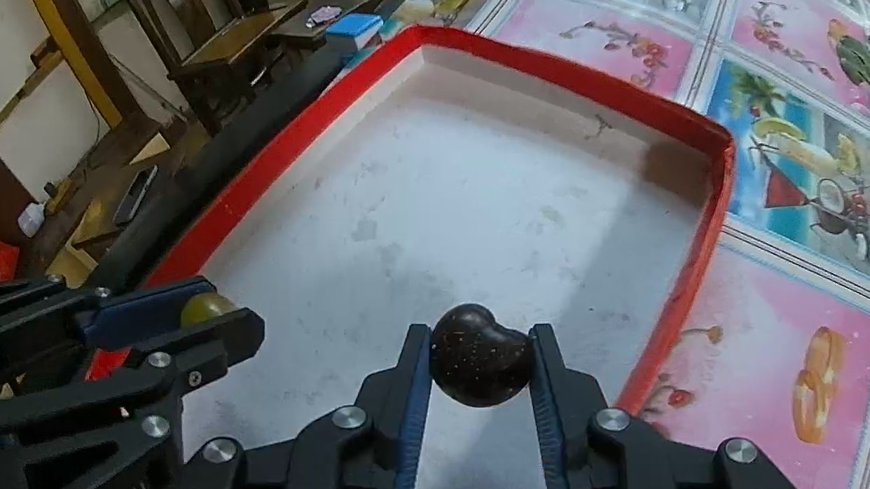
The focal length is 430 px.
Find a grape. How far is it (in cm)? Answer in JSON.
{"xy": [206, 309], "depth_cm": 13.2}
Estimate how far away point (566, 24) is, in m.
0.26
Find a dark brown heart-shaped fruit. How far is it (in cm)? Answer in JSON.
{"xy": [480, 365], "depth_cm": 10.6}
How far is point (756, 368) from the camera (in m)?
0.14
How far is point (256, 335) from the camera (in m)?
0.14
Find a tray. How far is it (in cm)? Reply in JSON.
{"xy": [564, 69], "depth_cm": 20.6}
